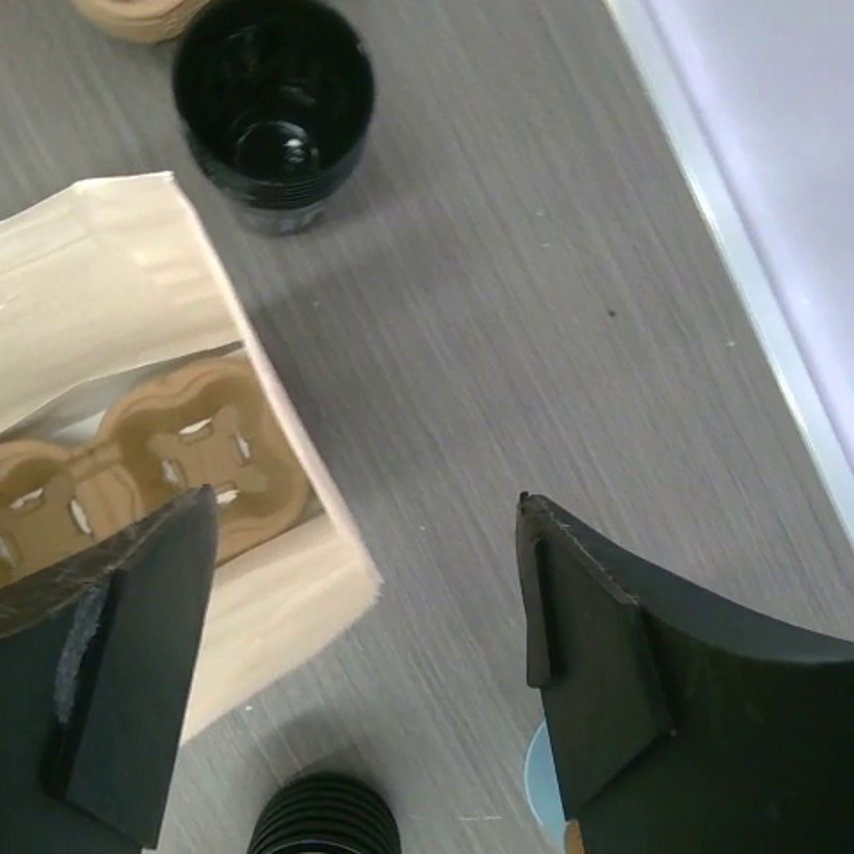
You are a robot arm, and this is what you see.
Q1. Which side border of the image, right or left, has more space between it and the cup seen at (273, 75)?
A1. right

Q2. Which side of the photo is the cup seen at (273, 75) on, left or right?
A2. left

